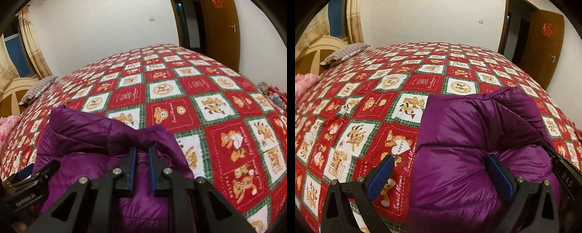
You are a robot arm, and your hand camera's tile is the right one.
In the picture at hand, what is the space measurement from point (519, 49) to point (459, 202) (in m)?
4.34

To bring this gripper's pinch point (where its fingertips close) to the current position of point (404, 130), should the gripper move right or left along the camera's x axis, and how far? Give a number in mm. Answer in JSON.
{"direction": "left", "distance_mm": 58}

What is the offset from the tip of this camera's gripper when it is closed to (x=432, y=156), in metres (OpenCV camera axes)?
(-0.006, -0.007, -0.040)

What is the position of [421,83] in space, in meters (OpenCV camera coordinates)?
(-0.047, -0.101, 0.264)

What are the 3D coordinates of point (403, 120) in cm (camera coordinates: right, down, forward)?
(-6.4, -0.5, 18.7)

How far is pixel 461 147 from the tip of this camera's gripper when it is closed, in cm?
4.2

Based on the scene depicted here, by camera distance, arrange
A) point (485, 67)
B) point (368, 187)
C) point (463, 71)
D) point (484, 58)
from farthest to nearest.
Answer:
point (484, 58), point (485, 67), point (463, 71), point (368, 187)

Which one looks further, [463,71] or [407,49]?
[407,49]

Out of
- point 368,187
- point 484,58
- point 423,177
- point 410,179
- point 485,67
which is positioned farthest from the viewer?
point 484,58

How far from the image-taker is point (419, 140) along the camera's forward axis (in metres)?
0.10

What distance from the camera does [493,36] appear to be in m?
1.36

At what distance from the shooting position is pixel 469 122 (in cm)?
10.2

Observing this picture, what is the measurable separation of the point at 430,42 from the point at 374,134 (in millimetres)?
1067

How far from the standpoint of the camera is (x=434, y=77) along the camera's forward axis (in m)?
0.29

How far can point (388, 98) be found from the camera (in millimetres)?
226

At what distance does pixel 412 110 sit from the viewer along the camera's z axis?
0.670ft

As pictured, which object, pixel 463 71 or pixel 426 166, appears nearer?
pixel 426 166

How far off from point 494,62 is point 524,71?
220.0 cm

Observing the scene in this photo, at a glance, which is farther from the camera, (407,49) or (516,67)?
(407,49)

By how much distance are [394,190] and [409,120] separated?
117 millimetres

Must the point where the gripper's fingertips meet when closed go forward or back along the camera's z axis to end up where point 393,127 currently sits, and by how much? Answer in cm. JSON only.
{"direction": "forward", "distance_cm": 4.5}

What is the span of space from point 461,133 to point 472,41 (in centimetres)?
209.9

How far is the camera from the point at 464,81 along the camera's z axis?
0.29m

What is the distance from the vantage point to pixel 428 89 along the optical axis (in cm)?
24.8

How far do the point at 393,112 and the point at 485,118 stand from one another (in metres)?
0.17

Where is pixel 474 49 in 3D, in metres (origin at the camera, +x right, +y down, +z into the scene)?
(0.286, -0.606, 0.725)

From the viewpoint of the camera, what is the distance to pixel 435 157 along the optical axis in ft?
0.29
